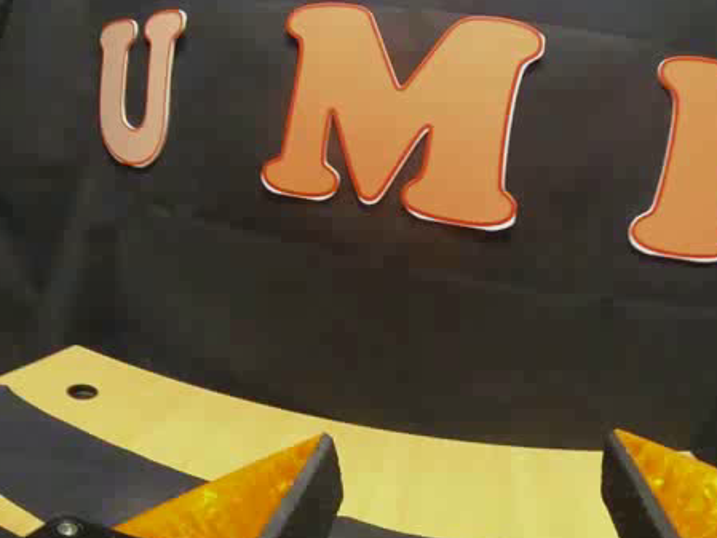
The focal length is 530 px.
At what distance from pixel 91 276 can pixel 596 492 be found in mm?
923

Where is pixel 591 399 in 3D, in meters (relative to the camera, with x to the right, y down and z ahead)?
(0.337, 0.232, 0.693)

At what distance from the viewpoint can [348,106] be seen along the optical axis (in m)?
0.64

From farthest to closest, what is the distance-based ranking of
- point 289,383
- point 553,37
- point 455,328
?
point 289,383 > point 455,328 > point 553,37

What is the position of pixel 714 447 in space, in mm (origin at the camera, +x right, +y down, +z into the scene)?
(579, 372, 678)

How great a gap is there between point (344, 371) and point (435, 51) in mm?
535

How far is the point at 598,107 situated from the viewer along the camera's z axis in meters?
0.56

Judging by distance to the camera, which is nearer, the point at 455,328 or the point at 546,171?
the point at 546,171

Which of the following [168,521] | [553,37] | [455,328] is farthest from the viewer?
[455,328]

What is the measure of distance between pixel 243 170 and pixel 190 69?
20.2 cm

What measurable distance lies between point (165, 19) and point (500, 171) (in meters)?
0.60

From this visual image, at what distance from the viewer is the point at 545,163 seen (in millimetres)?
598

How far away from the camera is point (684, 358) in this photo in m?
0.64

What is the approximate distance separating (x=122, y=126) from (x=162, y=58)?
0.15 metres

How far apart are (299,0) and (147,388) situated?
2.433ft

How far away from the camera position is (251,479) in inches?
5.01

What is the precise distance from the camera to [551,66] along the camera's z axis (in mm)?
565

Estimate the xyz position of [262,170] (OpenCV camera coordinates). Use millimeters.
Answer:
(-139, -155, 712)

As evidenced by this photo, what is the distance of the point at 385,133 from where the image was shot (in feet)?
2.10

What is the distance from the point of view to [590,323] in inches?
25.65

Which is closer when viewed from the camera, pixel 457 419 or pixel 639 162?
pixel 639 162

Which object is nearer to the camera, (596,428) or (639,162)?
(639,162)

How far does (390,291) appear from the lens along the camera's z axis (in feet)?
2.34
